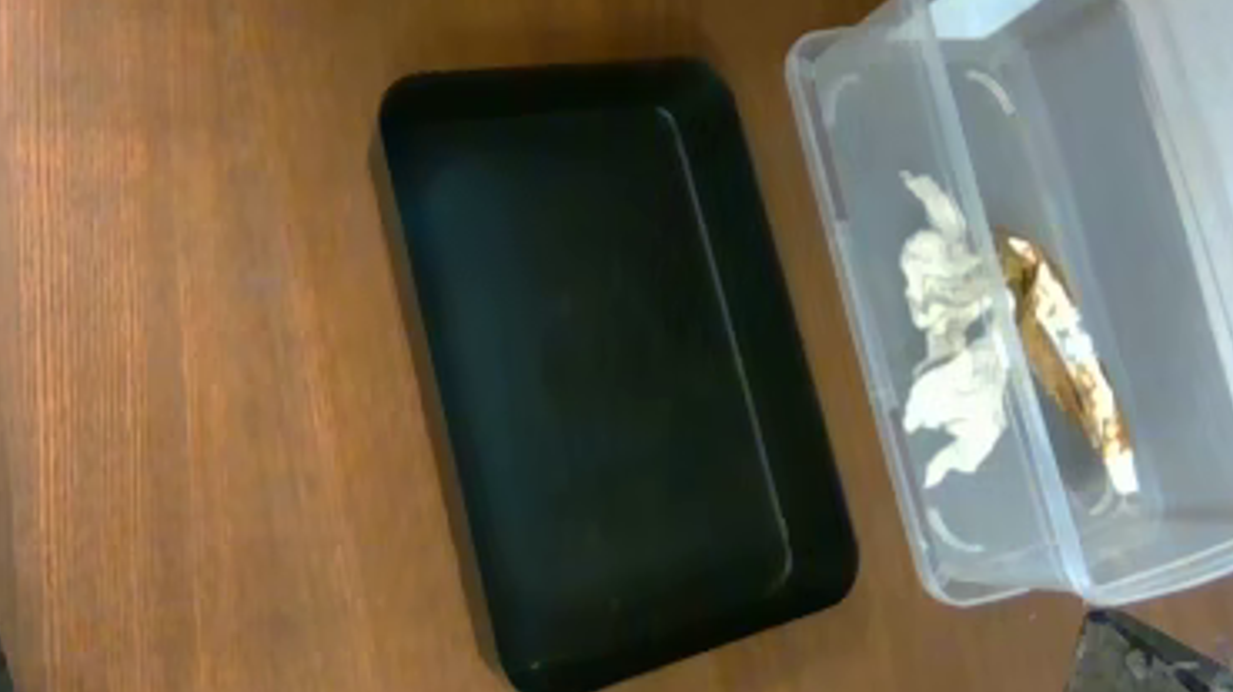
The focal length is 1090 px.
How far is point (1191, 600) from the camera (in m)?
0.657
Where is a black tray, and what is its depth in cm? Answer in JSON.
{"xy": [656, 526], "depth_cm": 51.6}
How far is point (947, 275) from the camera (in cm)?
59.1
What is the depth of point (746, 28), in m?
0.612
